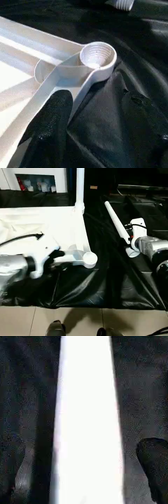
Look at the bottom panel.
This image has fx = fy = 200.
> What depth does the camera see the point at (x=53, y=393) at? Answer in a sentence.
Seen from the camera, the point at (x=53, y=393) lies at a depth of 136 millimeters.
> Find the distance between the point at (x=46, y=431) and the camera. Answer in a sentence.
The photo places the point at (x=46, y=431) at a depth of 126 millimeters.
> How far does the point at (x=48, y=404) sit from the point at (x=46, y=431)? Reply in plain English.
Straight-line distance, the point at (x=46, y=431) to the point at (x=48, y=404): 19 millimeters.
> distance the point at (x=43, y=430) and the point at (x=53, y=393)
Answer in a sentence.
A straight line from the point at (x=43, y=430) to the point at (x=53, y=393) would be 28 millimeters long.
